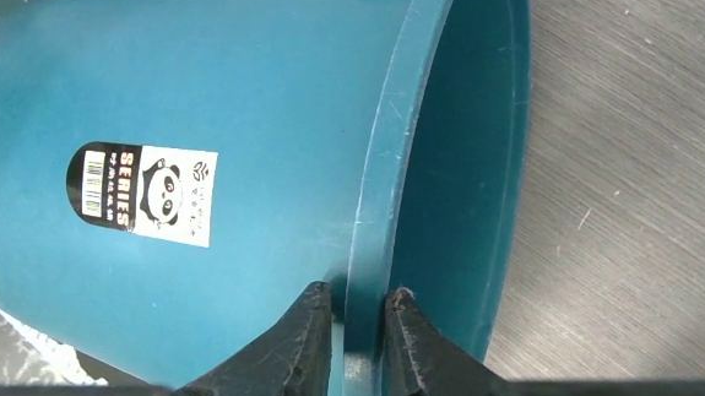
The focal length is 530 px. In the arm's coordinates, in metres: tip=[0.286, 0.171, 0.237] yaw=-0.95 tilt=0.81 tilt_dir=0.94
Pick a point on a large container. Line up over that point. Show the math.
Large container: at (216, 137)
Where the gripper would land: (357, 297)
Gap right in the picture ≈ -0.043 m
Gap up in the picture ≈ 0.046 m
Picture right, in the arm's axes = (cos(yaw), sin(yaw)) = (cos(-0.95), sin(-0.95)) = (0.582, -0.813)
Picture up, in the arm's axes = (-sin(yaw), cos(yaw)) = (0.813, 0.582)
Move = gap right × picture right + gap up × picture up = -0.043 × (0.582, -0.813) + 0.046 × (0.813, 0.582) = (0.012, 0.062) m
Goal = tip + move = (0.286, 0.171) + (0.012, 0.062) = (0.298, 0.233) m
Distance to move = √(0.012² + 0.062²) = 0.063 m
Lined up before moving (within 0.02 m)? 0.063 ≥ 0.02, so no
